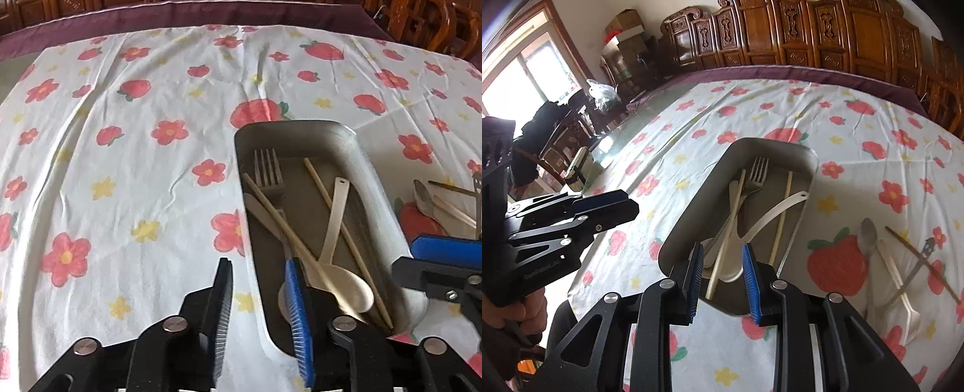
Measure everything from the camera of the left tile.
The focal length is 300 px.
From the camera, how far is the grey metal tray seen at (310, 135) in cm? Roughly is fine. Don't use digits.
thirty centimetres
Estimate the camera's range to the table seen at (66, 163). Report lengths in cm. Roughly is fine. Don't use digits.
thirty-two centimetres
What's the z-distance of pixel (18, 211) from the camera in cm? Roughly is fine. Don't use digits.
twenty-seven centimetres
